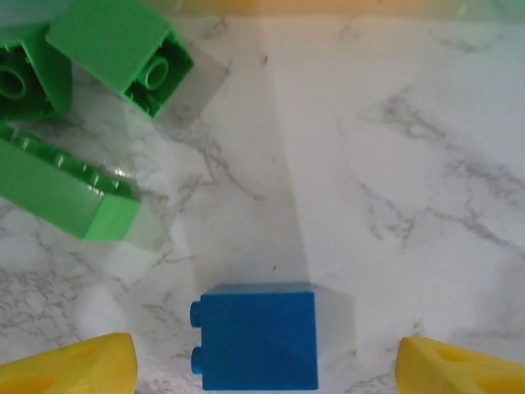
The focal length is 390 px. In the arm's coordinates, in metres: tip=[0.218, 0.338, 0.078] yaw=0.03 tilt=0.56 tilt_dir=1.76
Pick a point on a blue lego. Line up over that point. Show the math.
Blue lego: pixel (259, 326)
Spot straight below the gripper: (277, 330)
Offset right in the image ~ -0.006 m
Offset up in the image ~ 0.001 m
Image right, in the arm's axes = (cos(yaw), sin(yaw)) = (cos(0.03), sin(0.03)) = (1.000, 0.030)
Image up, in the arm's axes = (-sin(yaw), cos(yaw)) = (-0.030, 1.000)
Move = offset right * image right + offset up * image up = -0.006 * (1.000, 0.030) + 0.001 * (-0.030, 1.000) = (-0.006, 0.001) m
New position = tip + move = (0.218, 0.338) + (-0.006, 0.001) = (0.212, 0.339) m
Length of the move = sqrt((-0.006)**2 + 0.001**2) = 0.006 m
Lined up to begin with (within 0.02 m)? 0.006 < 0.02, so yes
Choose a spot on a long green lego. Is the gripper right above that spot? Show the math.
Long green lego: pixel (65, 190)
Spot straight below the gripper: (277, 330)
Offset right in the image ~ -0.076 m
Offset up in the image ~ 0.047 m
Image right, in the arm's axes = (cos(yaw), sin(yaw)) = (cos(0.03), sin(0.03)) = (1.000, 0.030)
Image up, in the arm's axes = (-sin(yaw), cos(yaw)) = (-0.030, 1.000)
Move = offset right * image right + offset up * image up = -0.076 * (1.000, 0.030) + 0.047 * (-0.030, 1.000) = (-0.077, 0.045) m
New position = tip + move = (0.218, 0.338) + (-0.077, 0.045) = (0.141, 0.383) m
Length of the move = sqrt((-0.077)**2 + 0.045**2) = 0.089 m
Lined up (within 0.02 m)? 0.089 >= 0.02, so no
